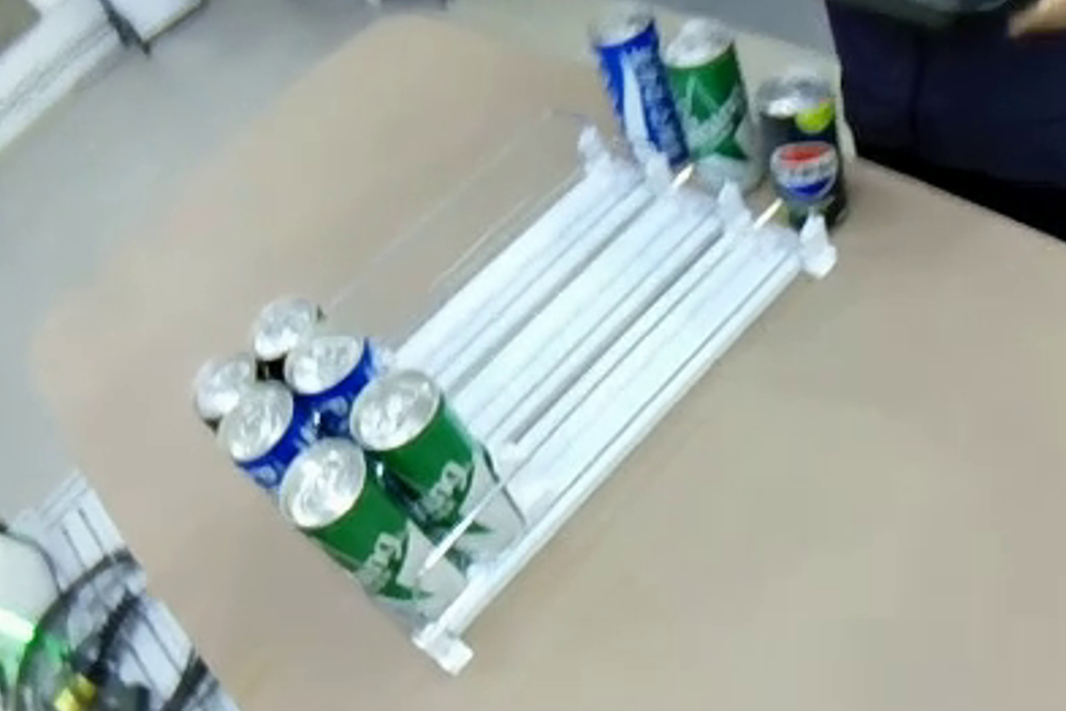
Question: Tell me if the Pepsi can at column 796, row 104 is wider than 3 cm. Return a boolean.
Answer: true

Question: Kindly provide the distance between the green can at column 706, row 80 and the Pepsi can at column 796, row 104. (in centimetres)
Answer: 7.4 cm

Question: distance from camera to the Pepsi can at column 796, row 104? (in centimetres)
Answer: 60.0 cm

